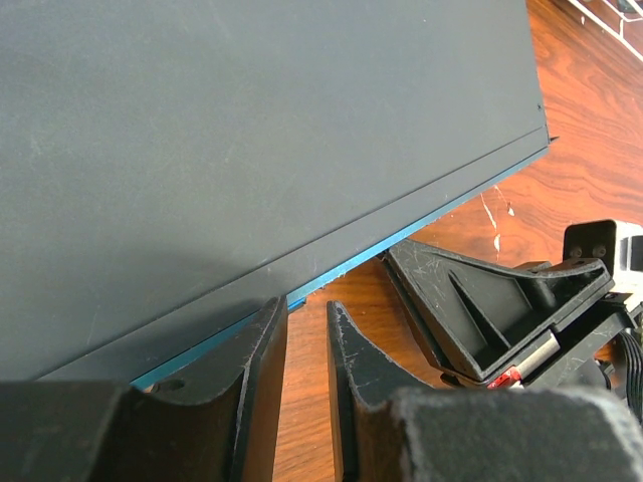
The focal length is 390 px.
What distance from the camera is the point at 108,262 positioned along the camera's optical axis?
0.404 feet

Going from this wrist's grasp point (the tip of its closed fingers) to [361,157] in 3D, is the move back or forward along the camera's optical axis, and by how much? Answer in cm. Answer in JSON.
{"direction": "forward", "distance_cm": 3.5}

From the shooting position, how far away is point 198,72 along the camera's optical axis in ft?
0.455

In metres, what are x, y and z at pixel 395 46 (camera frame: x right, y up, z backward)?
(0.034, 0.099, -0.194)

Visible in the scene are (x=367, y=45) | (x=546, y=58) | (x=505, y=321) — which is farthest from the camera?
(x=546, y=58)

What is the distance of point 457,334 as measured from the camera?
20.1 centimetres

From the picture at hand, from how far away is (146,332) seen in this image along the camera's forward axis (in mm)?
130

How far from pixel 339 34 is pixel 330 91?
2.7 cm

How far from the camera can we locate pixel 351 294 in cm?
23.8

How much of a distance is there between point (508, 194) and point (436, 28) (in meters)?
0.177

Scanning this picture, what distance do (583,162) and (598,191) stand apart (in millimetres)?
51

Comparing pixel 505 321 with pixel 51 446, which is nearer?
pixel 51 446

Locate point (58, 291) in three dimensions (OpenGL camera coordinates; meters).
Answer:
(-0.080, -0.014, -0.116)

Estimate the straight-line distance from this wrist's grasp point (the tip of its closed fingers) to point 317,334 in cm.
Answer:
8.0

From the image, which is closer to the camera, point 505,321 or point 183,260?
point 183,260

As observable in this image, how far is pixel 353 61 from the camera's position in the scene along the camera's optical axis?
0.180 metres

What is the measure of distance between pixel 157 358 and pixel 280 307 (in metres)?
0.045

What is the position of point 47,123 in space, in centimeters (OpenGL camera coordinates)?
(-8.2, 3.6, -11.4)

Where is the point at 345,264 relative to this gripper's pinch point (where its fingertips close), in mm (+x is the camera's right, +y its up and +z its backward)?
(16, 15, -30)

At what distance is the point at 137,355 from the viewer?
0.420ft

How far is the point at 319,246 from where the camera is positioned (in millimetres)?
171

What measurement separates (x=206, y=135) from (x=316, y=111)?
5.1 cm

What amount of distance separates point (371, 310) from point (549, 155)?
0.263 meters

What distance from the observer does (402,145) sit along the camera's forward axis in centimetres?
19.8

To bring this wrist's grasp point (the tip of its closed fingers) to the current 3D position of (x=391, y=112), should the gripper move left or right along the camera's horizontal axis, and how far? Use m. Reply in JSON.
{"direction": "right", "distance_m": 0.040}

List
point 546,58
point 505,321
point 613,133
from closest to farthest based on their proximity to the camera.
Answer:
point 505,321 < point 546,58 < point 613,133

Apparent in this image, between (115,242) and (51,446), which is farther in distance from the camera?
(115,242)
